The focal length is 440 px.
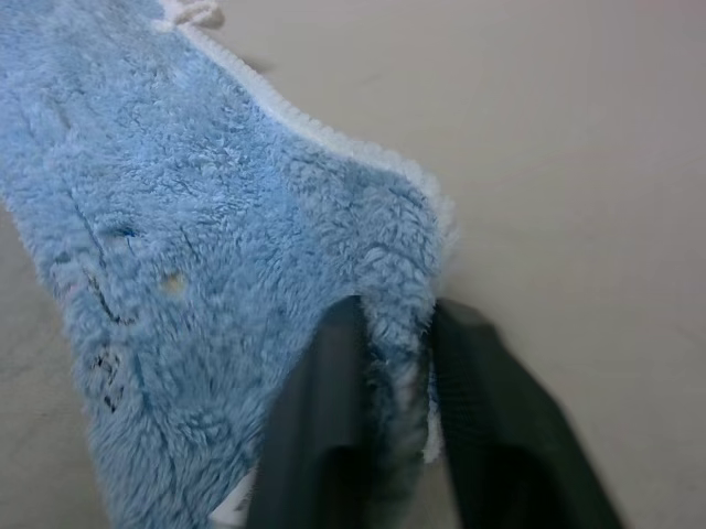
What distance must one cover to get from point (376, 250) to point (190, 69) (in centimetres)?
9.9

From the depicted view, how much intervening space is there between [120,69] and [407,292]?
12.1 cm

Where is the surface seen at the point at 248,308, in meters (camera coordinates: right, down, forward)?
(-0.022, 0.010, 0.100)

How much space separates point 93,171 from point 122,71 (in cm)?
4.4

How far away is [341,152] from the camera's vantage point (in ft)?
0.373

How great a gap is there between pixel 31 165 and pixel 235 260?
67 mm

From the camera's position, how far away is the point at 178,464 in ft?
0.263

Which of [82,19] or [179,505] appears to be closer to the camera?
[179,505]

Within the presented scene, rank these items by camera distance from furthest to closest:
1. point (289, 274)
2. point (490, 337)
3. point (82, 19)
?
point (82, 19) > point (289, 274) > point (490, 337)

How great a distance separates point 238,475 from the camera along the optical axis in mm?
79

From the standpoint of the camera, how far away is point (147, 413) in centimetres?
8.4

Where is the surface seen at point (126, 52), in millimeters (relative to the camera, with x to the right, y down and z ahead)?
(-73, -70, 143)

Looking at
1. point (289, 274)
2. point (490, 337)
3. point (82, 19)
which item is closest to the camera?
point (490, 337)

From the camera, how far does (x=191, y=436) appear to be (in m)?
0.083

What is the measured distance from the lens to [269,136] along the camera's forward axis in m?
0.130

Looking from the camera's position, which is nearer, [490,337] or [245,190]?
[490,337]

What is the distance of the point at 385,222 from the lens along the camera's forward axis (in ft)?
0.306

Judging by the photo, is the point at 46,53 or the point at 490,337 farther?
the point at 46,53

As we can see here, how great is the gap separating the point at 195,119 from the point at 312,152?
0.039m

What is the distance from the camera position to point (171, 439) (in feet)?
0.270

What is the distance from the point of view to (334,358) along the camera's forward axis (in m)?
0.070

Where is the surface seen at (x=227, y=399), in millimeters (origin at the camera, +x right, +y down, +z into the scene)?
(-24, 27, 88)
